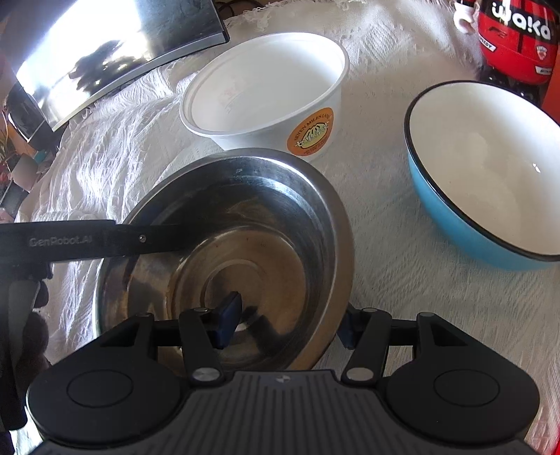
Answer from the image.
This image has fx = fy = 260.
distance the blue bowl seen at x=487, y=172 to the spot at x=358, y=35 (cm): 22
depth at the dark monitor seen at x=116, y=53 (cm): 29
lens-to-steel bowl seen at x=245, y=238 distance (cm): 16
farthest of the spot at x=184, y=105 and the white plastic bowl seen at x=266, y=91: white plastic bowl seen at x=266, y=91
